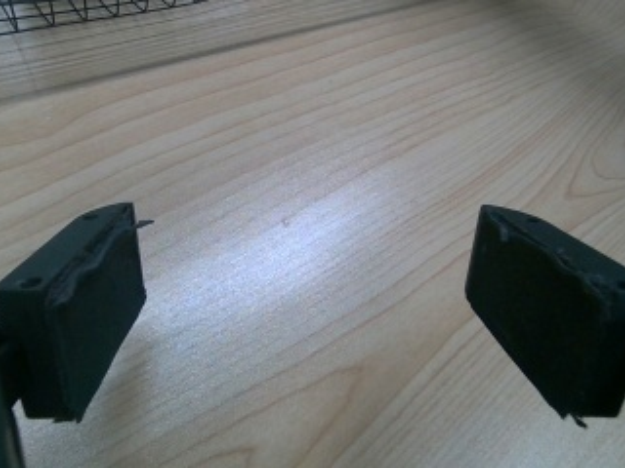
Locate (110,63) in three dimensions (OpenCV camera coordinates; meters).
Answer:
(-0.083, -0.070, 0.167)

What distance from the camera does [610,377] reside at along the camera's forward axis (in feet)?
0.240

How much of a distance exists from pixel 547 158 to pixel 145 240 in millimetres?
191

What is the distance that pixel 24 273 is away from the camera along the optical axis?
6.7 centimetres

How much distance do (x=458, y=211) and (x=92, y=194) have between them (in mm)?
139

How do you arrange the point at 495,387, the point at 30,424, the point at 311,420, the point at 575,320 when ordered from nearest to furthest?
the point at 575,320
the point at 30,424
the point at 311,420
the point at 495,387

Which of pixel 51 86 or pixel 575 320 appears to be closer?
pixel 575 320

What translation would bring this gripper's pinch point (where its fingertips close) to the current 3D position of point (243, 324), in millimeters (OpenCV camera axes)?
(-17, 32, 20)

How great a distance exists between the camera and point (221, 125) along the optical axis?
0.547ft

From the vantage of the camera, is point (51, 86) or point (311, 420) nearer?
point (311, 420)

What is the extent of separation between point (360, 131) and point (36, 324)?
15.2cm

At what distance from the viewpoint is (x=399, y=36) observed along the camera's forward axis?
0.238 m

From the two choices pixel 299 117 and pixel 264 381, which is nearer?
pixel 264 381

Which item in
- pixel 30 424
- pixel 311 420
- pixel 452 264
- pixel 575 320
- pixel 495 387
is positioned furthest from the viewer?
pixel 452 264

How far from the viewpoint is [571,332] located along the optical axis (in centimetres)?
7.6

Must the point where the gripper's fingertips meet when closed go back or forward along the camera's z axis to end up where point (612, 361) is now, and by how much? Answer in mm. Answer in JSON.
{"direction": "back", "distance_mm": 36}

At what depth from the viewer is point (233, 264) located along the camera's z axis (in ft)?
0.450

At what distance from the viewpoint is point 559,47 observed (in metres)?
0.283

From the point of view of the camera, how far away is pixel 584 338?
7.3 cm

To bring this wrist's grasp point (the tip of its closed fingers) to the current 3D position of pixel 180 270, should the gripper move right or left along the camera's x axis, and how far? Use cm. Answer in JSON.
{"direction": "left", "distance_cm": 3.8}

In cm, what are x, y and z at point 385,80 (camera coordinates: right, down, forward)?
(3.6, -7.6, 21.2)

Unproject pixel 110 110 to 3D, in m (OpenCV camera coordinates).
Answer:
(-0.077, -0.047, 0.155)

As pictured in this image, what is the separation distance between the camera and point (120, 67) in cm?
16.7

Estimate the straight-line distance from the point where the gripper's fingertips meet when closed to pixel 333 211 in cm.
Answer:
5.4

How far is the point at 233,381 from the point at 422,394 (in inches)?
2.30

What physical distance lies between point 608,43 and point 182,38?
29.0 cm

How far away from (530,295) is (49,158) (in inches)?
5.75
